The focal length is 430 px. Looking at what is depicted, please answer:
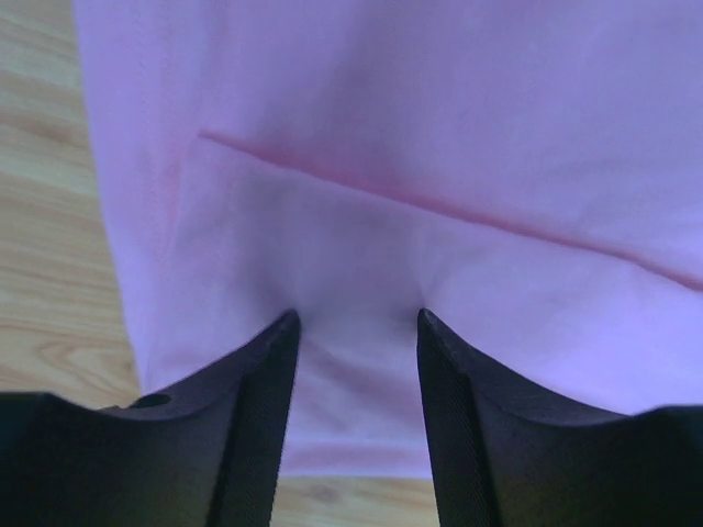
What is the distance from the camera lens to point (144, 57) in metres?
0.110

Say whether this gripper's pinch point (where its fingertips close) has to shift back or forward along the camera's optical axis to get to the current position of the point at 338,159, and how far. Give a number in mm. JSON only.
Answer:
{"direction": "back", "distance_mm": 23}

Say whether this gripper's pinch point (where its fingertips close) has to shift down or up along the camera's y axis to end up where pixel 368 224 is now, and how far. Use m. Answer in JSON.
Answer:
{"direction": "up", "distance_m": 0.034}

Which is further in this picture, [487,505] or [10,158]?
[10,158]

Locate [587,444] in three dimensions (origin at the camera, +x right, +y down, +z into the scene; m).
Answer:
(0.024, 0.019, 0.044)

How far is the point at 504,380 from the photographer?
88 millimetres

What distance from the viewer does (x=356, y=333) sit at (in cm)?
15.6

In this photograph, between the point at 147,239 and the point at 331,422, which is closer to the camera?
the point at 147,239

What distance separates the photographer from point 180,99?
0.378ft

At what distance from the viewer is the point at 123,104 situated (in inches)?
4.54

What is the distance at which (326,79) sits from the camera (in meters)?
0.114

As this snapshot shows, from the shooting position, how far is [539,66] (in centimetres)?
11.6

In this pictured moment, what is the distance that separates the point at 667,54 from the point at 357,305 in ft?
0.383

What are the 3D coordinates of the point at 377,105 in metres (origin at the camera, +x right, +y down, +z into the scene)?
(0.005, -0.045, 0.119)

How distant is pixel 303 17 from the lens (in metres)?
0.107

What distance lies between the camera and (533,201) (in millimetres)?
135

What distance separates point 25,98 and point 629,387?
0.762 feet

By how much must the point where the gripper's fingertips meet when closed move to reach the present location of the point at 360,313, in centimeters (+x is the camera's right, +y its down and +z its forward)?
(0.2, -0.4, 0.4)

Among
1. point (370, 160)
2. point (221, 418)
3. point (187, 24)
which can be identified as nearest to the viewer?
point (221, 418)

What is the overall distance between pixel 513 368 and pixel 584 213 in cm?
6.6

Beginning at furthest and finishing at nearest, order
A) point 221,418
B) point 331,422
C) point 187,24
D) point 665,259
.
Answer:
point 331,422, point 665,259, point 187,24, point 221,418

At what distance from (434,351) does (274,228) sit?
0.201 ft

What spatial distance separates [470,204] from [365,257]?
3.8 centimetres

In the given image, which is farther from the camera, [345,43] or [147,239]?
[147,239]

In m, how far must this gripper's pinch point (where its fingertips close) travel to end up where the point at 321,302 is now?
0.014

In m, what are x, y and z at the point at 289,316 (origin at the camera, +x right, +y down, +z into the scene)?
(-0.023, 0.017, 0.142)
